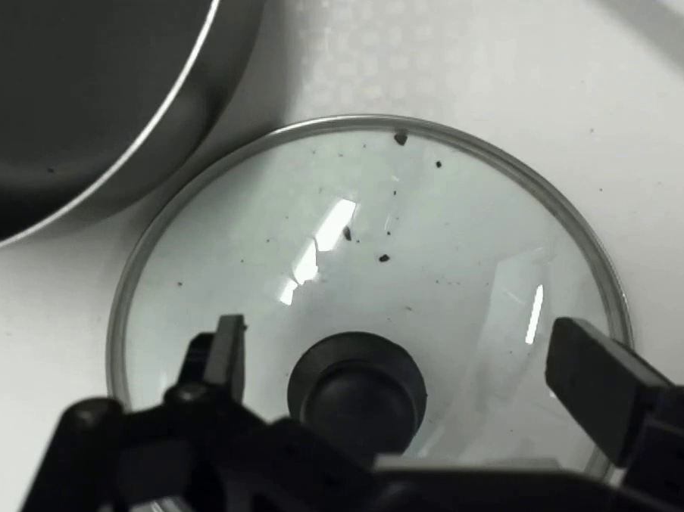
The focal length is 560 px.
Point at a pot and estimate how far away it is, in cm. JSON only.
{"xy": [4, 114], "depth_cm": 28.3}
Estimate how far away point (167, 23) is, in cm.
26.5
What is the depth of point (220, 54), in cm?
19.7
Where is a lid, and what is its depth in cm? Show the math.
Pixel: (370, 233)
Edge pixels: (141, 240), (630, 326)
Apparent size = sqrt((630 - 141)^2 + (326 - 240)^2) = 497 px
True size: about 23.7 cm
Depth = focal length * true size / apparent size = 560 * 23.7 / 497 = 26.7 cm
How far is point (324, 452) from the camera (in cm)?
9.1
